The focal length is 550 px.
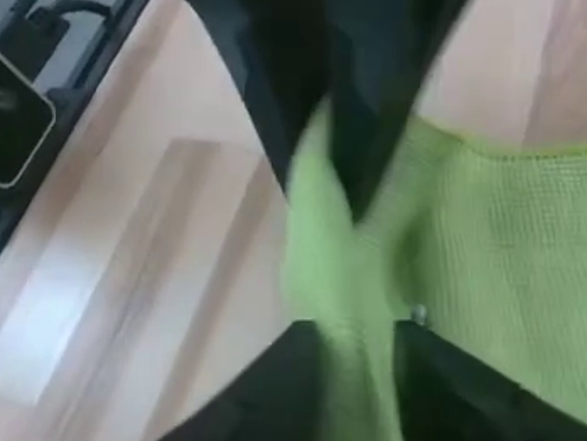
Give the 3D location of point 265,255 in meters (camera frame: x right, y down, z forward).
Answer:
(-0.009, 0.012, 0.180)

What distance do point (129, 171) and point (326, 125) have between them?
4.76 inches

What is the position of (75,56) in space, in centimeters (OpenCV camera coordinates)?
(-10.1, -7.6, 25.9)

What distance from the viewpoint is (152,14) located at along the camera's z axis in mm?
270

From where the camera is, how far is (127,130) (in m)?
0.23

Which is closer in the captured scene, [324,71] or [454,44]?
[324,71]

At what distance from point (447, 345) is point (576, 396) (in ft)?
0.20

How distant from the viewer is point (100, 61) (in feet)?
0.86

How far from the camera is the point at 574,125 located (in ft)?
0.55

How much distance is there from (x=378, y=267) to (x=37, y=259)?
145 millimetres

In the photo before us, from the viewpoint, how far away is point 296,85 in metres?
0.13

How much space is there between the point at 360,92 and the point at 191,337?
0.10 meters

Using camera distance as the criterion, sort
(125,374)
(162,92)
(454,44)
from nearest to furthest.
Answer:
(125,374) → (454,44) → (162,92)

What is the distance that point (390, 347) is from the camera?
0.12 m

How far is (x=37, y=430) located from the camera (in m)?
0.18

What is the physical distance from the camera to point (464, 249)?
0.15 metres

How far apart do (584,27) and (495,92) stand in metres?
0.04

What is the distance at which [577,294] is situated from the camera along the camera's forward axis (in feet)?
0.46

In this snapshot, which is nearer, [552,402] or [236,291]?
[552,402]

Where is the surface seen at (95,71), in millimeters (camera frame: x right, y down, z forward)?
(-92, -69, 259)

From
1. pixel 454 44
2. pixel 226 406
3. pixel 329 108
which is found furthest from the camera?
pixel 454 44

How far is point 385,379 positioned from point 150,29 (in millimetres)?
216

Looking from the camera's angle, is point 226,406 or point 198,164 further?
point 198,164
